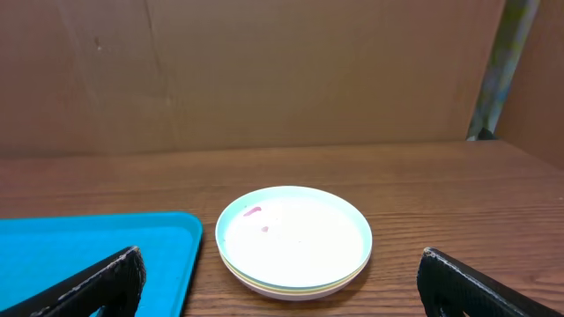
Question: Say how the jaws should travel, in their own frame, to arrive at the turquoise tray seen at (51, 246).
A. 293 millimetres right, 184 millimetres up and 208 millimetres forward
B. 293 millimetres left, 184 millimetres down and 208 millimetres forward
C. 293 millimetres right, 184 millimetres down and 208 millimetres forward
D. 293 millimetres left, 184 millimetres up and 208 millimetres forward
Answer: B

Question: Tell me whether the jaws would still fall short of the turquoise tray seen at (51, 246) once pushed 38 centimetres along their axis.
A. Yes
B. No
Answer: B

